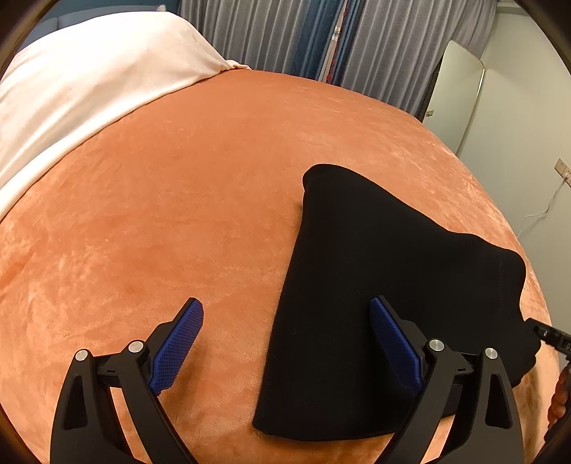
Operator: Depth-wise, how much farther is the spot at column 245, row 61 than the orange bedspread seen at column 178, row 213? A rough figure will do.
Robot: 127 centimetres
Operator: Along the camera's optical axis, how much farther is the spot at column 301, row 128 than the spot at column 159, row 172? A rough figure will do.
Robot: 18 centimetres
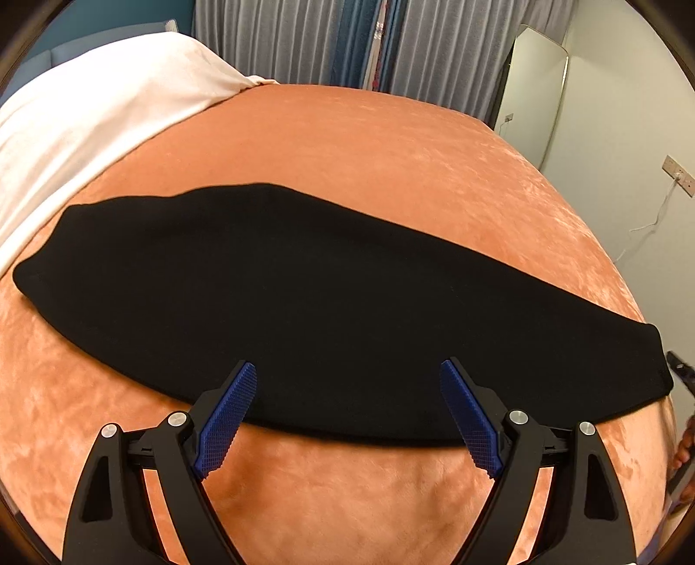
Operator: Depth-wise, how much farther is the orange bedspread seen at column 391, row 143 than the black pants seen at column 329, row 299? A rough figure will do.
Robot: 30 centimetres
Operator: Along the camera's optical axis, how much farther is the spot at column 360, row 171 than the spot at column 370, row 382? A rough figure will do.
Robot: 22 centimetres
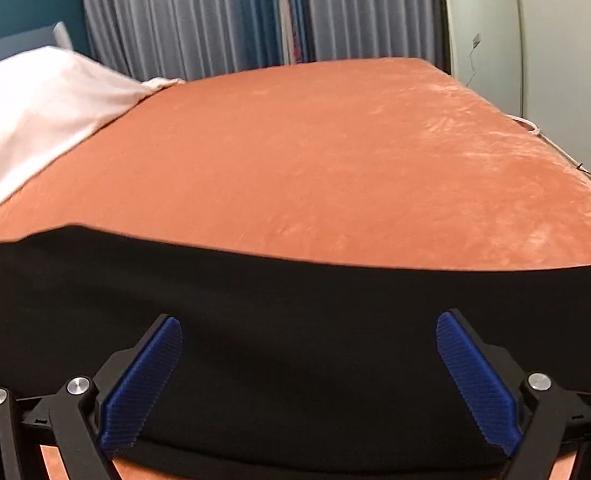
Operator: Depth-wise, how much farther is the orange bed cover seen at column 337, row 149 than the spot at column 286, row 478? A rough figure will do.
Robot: 34 centimetres
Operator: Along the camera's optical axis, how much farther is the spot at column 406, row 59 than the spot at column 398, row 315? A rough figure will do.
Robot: 103 centimetres
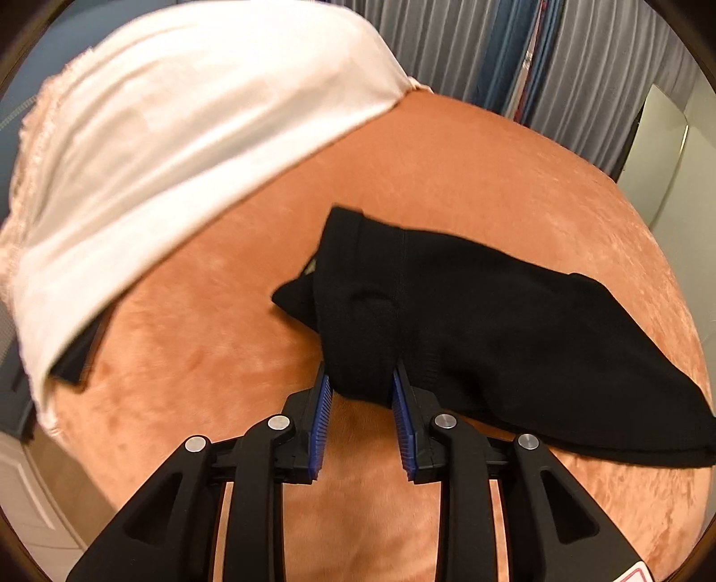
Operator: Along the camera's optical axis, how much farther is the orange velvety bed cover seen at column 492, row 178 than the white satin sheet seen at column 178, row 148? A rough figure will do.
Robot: 19 centimetres
